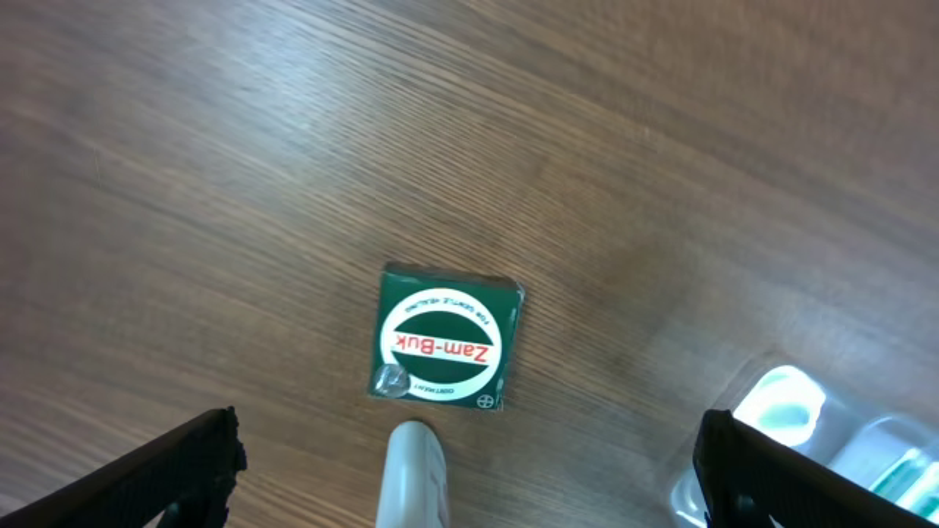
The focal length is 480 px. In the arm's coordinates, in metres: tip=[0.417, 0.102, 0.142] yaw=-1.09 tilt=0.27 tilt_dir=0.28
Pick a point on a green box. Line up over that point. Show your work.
Green box: at (448, 310)
Going straight down, the gripper lands at: (452, 287)
Gap right in the image ≈ -0.002 m
Gap up in the image ≈ -0.010 m
Image right, in the arm's axes = (cos(yaw), sin(yaw)) = (cos(-1.09), sin(-1.09)) = (0.462, -0.887)
Image up, in the arm's axes = (-sin(yaw), cos(yaw)) = (0.887, 0.462)
Move = gap right × image right + gap up × image up = -0.002 × (0.462, -0.887) + (-0.010) × (0.887, 0.462) = (-0.010, -0.003) m
Goal = tip + move = (0.417, 0.102) + (-0.010, -0.003) = (0.407, 0.099) m
Distance to move = √((-0.010)² + (-0.003)²) = 0.010 m
Lined up to begin with (within 0.02 m)? 0.010 < 0.02, so yes
